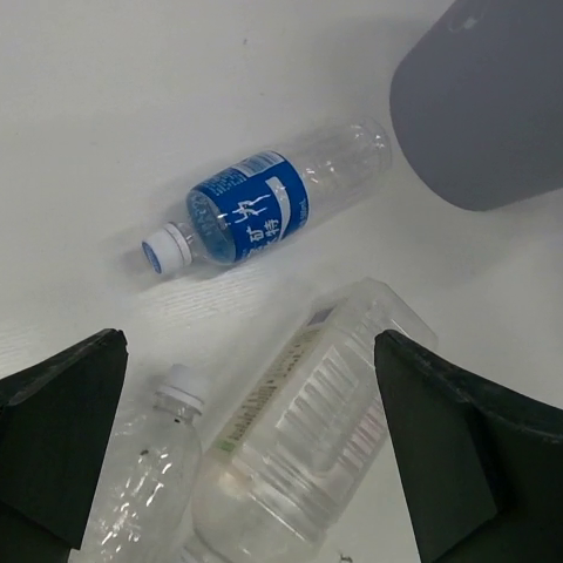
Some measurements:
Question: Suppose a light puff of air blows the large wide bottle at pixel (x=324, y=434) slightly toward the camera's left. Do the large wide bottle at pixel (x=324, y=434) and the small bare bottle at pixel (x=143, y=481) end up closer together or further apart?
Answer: closer together

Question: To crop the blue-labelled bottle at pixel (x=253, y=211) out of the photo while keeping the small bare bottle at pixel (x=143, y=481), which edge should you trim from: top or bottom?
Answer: top

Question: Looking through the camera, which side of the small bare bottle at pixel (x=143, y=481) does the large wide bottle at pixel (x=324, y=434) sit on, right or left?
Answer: right

